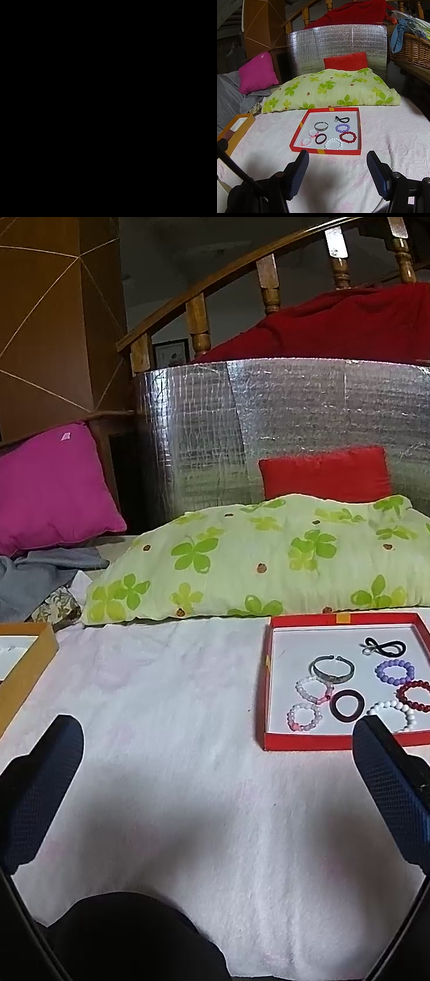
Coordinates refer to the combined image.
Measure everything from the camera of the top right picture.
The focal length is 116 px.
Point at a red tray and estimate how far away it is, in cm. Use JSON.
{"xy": [325, 152], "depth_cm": 39.5}
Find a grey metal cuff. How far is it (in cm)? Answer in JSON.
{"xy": [321, 126], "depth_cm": 52.2}
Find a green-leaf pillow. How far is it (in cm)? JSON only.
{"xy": [331, 90], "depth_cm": 64.1}
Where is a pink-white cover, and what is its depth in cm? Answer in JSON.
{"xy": [391, 149], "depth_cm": 39.0}
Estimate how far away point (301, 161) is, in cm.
9.6
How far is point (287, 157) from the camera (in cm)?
40.1
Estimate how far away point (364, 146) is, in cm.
41.9
